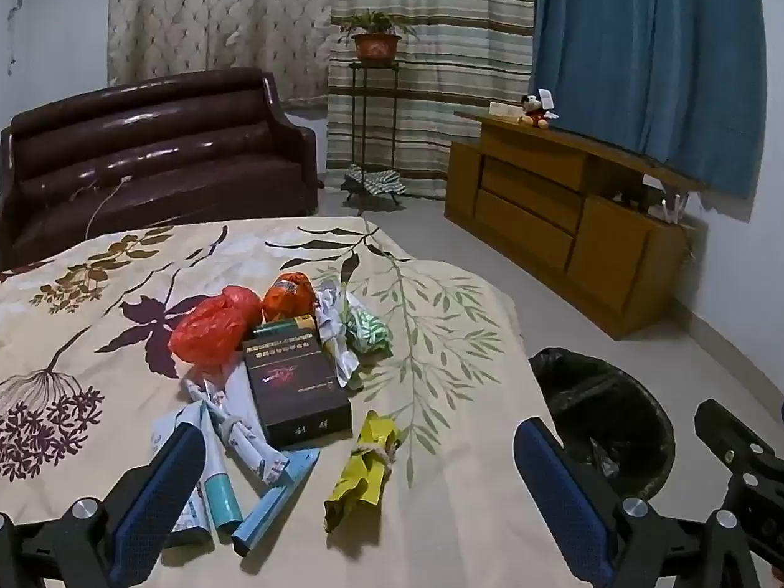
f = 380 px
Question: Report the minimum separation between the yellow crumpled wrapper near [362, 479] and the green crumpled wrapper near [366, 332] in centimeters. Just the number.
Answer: 6.6

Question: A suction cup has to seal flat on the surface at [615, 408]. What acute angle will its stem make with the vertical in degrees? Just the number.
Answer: 69

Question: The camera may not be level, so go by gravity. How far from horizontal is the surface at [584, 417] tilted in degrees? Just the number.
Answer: 64

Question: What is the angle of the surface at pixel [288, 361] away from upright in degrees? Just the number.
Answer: 89

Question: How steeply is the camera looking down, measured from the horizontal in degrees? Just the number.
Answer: 31

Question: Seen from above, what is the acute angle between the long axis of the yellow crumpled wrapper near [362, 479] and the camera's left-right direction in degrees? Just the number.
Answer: 75

